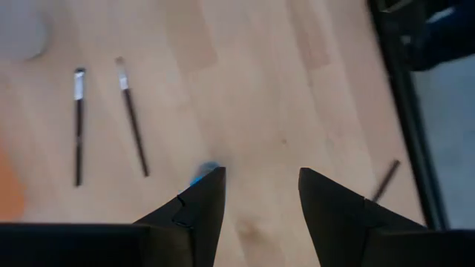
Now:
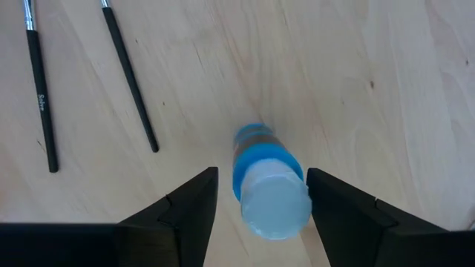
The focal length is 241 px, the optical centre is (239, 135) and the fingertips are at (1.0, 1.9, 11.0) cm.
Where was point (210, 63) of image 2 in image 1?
[185, 123]
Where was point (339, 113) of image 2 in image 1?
[263, 157]
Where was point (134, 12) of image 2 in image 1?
[141, 92]
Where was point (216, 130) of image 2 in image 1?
[185, 165]
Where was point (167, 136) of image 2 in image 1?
[154, 167]
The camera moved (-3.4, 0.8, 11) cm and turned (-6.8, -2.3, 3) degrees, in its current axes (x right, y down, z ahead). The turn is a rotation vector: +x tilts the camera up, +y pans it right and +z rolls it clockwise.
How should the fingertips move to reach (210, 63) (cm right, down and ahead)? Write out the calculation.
Same point in image 1: (185, 123)
Lens distortion: small
Without the rotation = (185, 123) rotated by (6.8, 2.3, -3) degrees = (193, 97)
Parallax in y = 97 − 63 = 34 px
Pixels from centre = 97 − 135 = -38 px
Depth = (focal length × move down − pixels from centre × move ahead) / parallax = (241 × 0.8 − (-38) × 11) / 34 = (192.8 − (-418)) / 34 = 610.8 / 34 = 18.0 cm
Right of the camera = (x − centre x) × depth / focal length = (210 − 239) × 18.0 / 241 = -2.2 cm
Down from the camera = (y − centre y) × depth / focal length = (63 − 135) × 18.0 / 241 = -5.4 cm
Offset = (right, down, depth) − fingertips = (-2.2, -5.4, 18.0) − (1.0, 1.9, 11.0) = (-3.2, -7.3, 7.0) cm
Between the fingers? no
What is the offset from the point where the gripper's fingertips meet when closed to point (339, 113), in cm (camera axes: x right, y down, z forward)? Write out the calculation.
Same point in image 1: (263, 157)
Lens distortion: small
Without the rotation = (263, 157) rotated by (6.8, 2.3, -3) degrees = (273, 127)
Parallax in x = 273 − 339 = -66 px
Pixels from centre = 273 − 239 = 34 px
Depth = (focal length × move right − pixels from centre × move ahead) / parallax = (241 × (-3.4) − 34 × 11) / (-66) = (-819.4 − 374) / (-66) = -1193.4 / (-66) = 18.1 cm
Right of the camera = (x − centre x) × depth / focal length = (339 − 239) × 18.1 / 241 = 7.5 cm
Down from the camera = (y − centre y) × depth / focal length = (113 − 135) × 18.1 / 241 = -1.7 cm
Offset = (right, down, depth) − fingertips = (7.5, -1.7, 18.1) − (1.0, 1.9, 11.0) = (6.5, -3.6, 7.1) cm
Between the fingers? no
